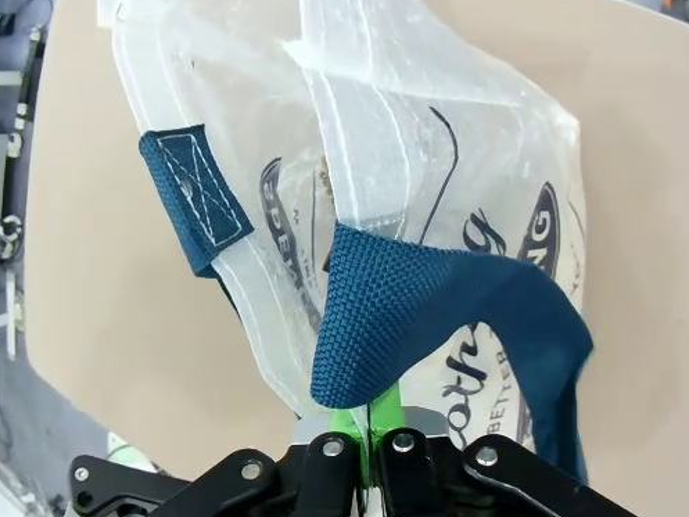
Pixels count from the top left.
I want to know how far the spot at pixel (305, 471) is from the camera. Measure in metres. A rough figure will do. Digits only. 0.10
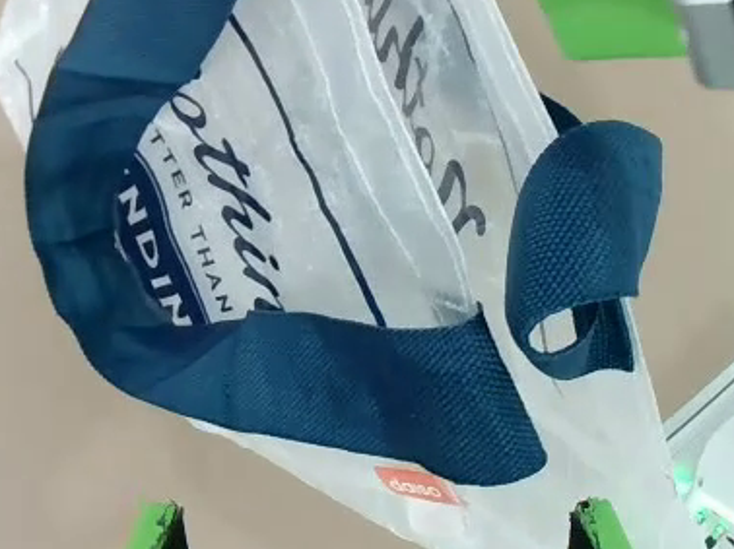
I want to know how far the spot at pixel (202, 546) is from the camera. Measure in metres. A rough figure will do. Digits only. 0.40
